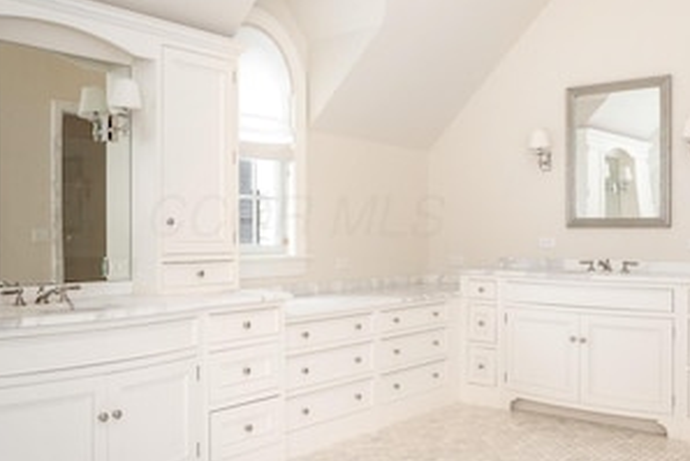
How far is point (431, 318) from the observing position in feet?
16.2

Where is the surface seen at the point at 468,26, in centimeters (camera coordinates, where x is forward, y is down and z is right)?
(494, -135, 81)

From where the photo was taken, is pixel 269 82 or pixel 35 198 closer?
pixel 35 198

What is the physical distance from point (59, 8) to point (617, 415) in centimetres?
381

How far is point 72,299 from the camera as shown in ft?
10.7

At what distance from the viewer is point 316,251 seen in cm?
492

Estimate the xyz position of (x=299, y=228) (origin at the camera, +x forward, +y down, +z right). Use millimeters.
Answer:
(4804, -17, -300)

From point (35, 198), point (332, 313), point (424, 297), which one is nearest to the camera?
point (35, 198)

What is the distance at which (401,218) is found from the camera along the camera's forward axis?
5638 mm

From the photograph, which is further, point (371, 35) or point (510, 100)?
point (510, 100)

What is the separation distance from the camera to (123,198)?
3.53 metres

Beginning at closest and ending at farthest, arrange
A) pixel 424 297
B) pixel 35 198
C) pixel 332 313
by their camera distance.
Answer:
pixel 35 198
pixel 332 313
pixel 424 297

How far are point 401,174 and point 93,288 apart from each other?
283 cm

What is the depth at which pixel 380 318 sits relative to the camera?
4494mm

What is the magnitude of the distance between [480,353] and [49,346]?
311cm

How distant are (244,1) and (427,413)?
2782 mm

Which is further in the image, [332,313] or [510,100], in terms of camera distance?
[510,100]

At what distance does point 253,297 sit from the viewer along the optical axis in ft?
11.8

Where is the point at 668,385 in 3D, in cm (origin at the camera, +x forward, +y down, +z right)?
(434, 87, 181)

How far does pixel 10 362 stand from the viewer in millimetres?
2599

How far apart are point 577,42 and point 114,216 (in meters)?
3.43

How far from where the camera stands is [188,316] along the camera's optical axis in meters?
3.24

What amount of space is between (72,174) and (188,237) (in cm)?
63
